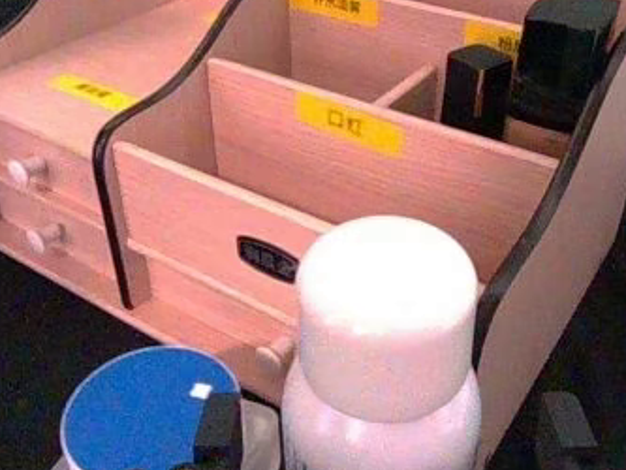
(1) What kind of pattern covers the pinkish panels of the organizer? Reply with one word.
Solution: Woodgrain
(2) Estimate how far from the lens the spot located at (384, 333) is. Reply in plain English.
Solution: About 13.2 centimetres.
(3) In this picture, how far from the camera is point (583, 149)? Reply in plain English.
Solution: The camera is 23.7 centimetres from point (583, 149).
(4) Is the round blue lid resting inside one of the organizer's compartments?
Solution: No, it's in front
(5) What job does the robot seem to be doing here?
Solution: Sorting cosmetics into an organizer
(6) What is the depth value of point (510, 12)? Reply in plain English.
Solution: Somewhere near 34.1 centimetres.
